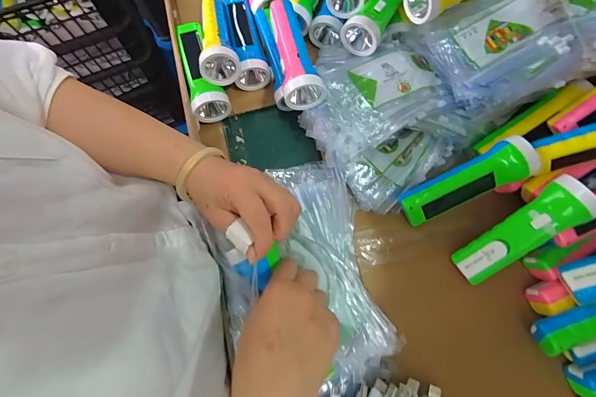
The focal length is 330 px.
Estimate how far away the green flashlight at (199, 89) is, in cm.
49.1
